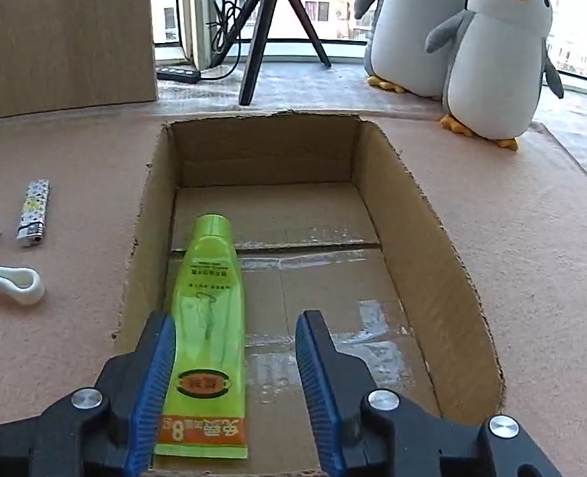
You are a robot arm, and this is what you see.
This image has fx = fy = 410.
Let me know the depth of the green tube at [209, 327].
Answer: Around 22.1 cm.
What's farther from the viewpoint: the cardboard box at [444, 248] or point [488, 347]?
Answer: I'd go with the cardboard box at [444, 248].
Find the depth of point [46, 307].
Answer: Depth: 23.9 cm.
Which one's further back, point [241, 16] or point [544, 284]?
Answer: Point [241, 16] is further away.
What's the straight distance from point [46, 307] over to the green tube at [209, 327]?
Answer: It comes to 12.1 cm.
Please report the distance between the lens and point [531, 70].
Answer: I'd say 37.7 cm.
